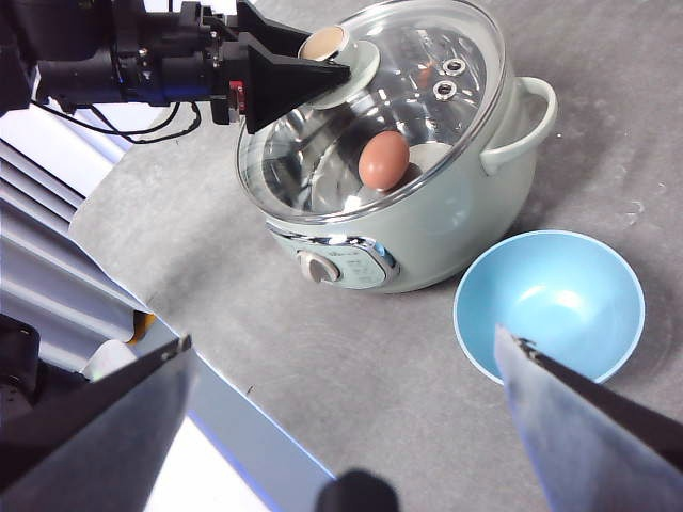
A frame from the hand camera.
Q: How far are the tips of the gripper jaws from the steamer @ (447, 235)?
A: Close to 0.240 m.
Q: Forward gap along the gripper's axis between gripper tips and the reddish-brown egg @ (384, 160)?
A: 0.306 m or so.
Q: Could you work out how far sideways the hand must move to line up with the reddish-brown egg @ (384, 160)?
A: Roughly 0.031 m to the right.
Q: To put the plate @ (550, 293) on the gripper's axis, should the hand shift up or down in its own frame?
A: You'd move down.
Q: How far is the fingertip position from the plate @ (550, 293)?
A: 0.279 m, roughly.
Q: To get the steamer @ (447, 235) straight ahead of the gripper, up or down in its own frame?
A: Go down.
